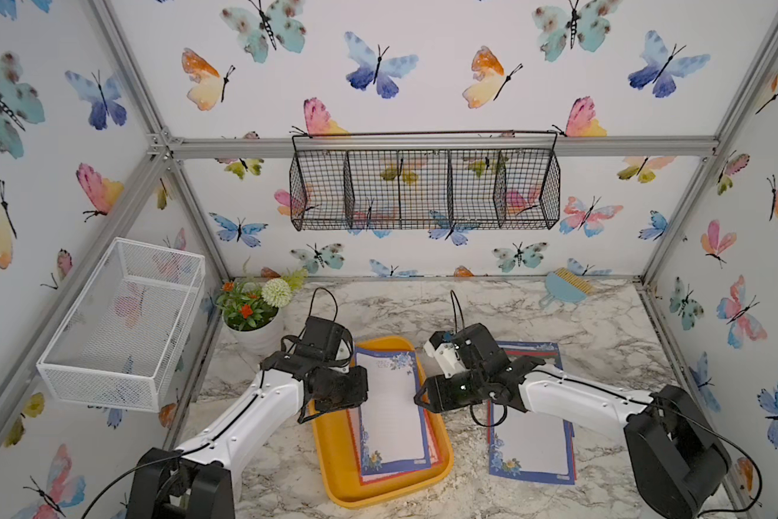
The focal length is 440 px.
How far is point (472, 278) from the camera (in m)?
1.257
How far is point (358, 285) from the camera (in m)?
1.235
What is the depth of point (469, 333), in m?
0.719
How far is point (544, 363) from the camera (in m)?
0.668
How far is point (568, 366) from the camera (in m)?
1.057
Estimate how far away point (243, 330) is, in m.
0.981
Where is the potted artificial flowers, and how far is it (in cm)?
(251, 311), 96.4 cm
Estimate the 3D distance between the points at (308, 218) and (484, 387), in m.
0.562
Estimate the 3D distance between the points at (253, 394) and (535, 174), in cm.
75.9
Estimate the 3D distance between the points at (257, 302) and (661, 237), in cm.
102.6
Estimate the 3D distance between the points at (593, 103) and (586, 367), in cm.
57.6
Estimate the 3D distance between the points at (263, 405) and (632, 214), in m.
1.000
